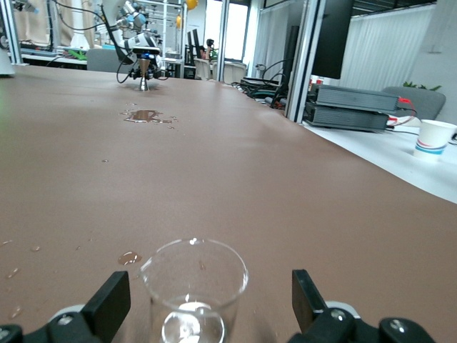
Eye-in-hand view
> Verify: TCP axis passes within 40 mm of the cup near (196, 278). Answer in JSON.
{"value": true}
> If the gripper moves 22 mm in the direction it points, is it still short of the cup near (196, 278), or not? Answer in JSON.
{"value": true}
